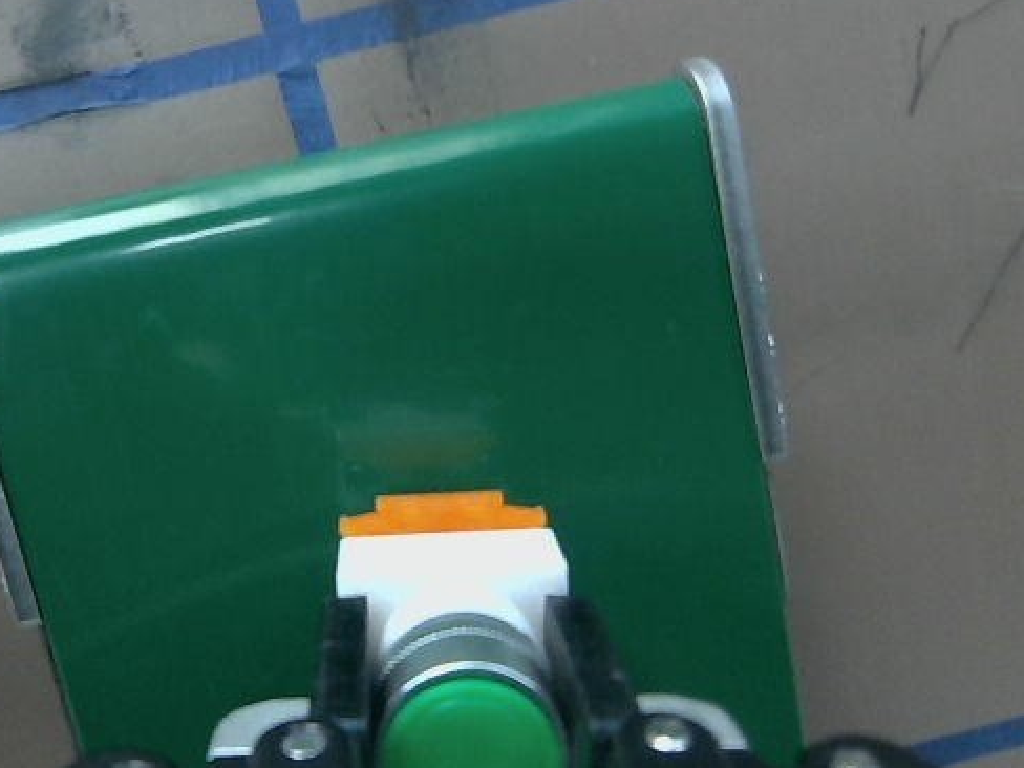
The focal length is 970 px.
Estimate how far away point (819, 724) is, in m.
0.29
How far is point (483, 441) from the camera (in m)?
0.20
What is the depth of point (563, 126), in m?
0.19
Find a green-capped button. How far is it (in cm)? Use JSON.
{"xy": [473, 745], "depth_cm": 13.0}
